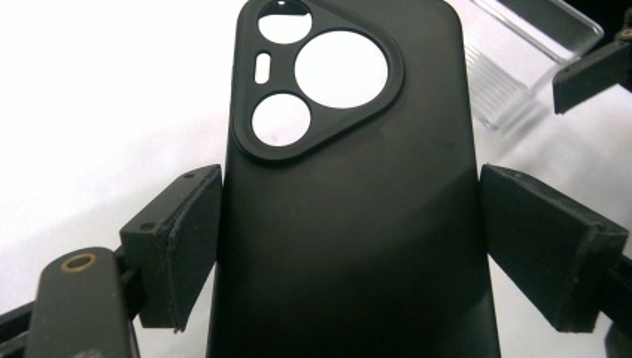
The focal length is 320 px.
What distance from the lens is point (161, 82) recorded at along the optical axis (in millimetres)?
219

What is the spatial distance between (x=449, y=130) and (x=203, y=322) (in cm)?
13.5

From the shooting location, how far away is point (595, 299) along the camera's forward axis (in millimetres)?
64

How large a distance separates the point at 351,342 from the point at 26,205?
0.565 feet

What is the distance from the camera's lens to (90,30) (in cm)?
22.8

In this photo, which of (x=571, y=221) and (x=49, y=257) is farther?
(x=49, y=257)

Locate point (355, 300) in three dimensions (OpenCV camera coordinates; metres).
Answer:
(0.010, 0.032, 0.085)

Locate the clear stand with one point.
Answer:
(523, 67)

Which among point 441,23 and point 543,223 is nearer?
point 543,223

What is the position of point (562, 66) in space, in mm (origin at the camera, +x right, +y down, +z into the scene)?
(181, -83, 236)

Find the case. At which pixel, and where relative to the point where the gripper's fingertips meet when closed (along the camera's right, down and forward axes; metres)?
[418, 134], offset (0.020, -0.015, -0.017)

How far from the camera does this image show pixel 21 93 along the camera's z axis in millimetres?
190

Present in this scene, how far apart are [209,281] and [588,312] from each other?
0.141m

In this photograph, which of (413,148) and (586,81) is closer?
(413,148)

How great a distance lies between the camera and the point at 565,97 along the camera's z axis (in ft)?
0.598

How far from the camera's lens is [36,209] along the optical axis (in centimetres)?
15.8

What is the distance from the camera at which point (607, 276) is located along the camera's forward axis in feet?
0.201

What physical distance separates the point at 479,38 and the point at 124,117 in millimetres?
358

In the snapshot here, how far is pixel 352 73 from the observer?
0.273 meters
